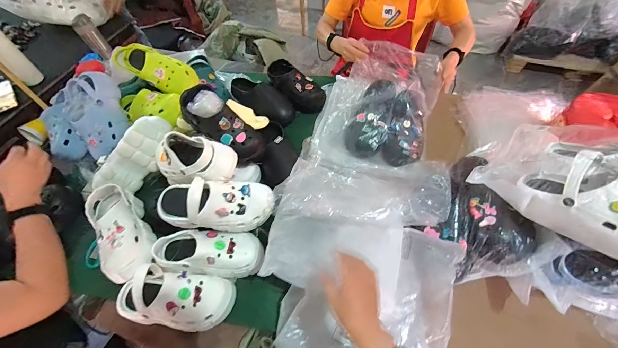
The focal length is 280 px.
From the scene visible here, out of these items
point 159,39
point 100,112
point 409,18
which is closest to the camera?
point 100,112

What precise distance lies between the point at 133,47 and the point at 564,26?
7.245 ft

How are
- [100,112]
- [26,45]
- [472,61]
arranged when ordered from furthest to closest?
[472,61] → [26,45] → [100,112]

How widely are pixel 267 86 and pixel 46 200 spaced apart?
0.659 metres

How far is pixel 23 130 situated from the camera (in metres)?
0.877

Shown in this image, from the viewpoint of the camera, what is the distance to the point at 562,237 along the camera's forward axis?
20.81 inches

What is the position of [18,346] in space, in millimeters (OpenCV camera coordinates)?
(-611, 363, 582)

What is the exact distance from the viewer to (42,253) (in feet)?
1.858

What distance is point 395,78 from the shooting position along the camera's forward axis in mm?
816

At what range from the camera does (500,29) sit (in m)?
1.812

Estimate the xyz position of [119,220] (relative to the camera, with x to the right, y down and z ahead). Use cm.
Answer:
(-42.7, 10.5, 62.3)

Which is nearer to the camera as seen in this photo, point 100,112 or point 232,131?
point 232,131

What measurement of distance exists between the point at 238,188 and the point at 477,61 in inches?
80.49

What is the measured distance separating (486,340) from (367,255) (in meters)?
0.287

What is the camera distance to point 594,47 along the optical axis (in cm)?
166.7

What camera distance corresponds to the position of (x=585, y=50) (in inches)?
65.36

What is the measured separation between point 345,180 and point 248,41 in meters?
1.098

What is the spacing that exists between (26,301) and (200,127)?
0.475 m

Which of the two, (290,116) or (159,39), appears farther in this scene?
(159,39)

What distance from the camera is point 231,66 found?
1.122 meters

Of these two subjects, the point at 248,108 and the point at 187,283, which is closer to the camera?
the point at 187,283

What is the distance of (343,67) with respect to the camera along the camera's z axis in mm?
1104

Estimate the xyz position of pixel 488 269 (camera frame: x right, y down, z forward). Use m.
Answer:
(0.379, 0.202, 0.582)
